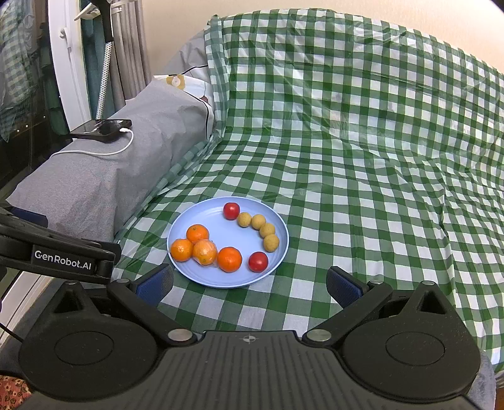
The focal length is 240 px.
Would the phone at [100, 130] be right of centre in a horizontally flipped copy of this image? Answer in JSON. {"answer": "yes"}
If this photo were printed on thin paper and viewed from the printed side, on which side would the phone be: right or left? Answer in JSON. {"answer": "left"}
